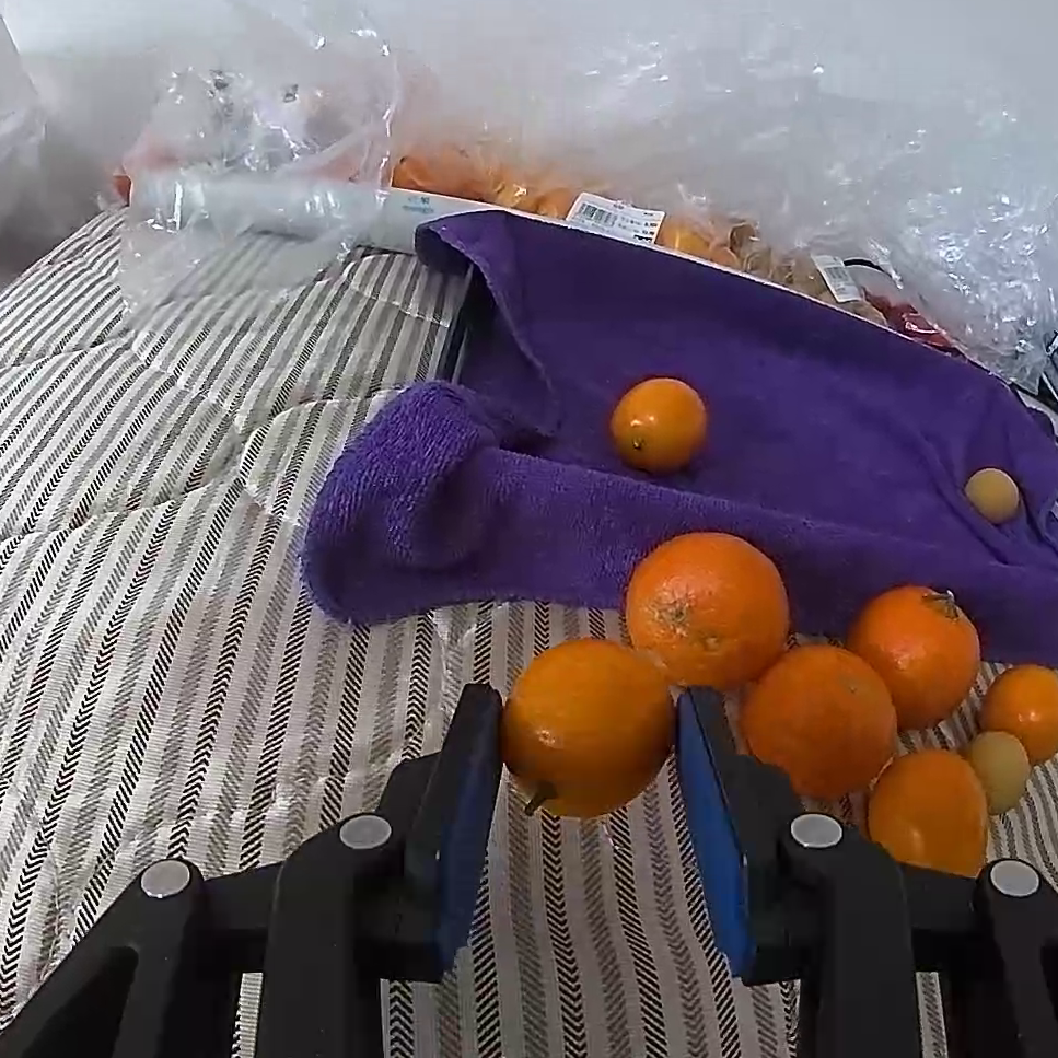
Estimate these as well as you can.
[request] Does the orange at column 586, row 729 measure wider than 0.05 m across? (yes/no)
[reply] No
